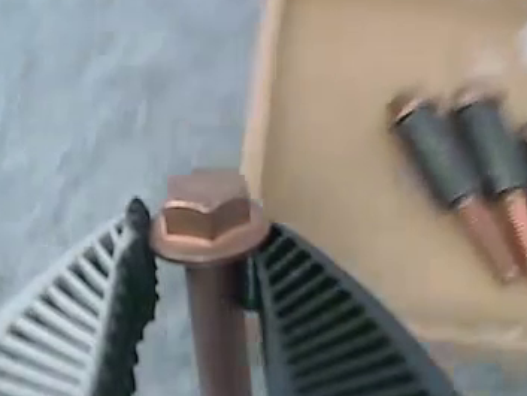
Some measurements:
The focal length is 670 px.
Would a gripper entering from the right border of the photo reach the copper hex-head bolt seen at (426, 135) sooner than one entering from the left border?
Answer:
Yes
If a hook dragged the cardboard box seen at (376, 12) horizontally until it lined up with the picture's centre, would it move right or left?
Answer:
Left
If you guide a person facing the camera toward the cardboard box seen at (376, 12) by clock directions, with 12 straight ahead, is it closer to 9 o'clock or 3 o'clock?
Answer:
9 o'clock
